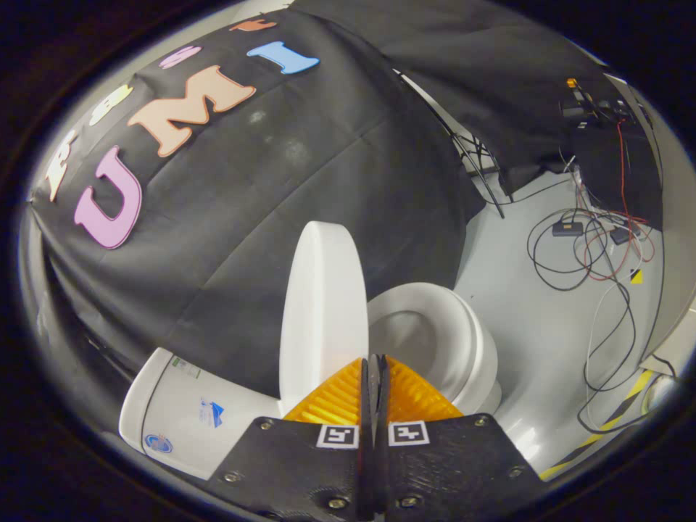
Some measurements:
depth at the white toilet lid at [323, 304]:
14.5 centimetres.
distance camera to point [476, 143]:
89.7 centimetres.
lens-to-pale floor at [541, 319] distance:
49.0 centimetres.
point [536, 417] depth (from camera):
29.1 centimetres.
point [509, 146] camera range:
76.8 centimetres.
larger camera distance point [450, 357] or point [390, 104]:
Point [390, 104].
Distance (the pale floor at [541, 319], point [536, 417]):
32.9 centimetres.
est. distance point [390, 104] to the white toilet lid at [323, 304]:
85.4 centimetres.
